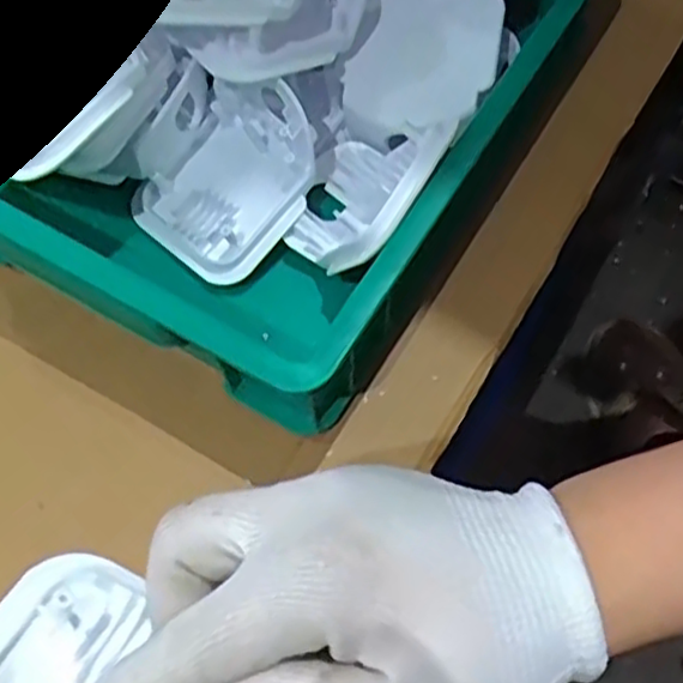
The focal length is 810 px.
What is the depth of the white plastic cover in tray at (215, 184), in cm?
42.3
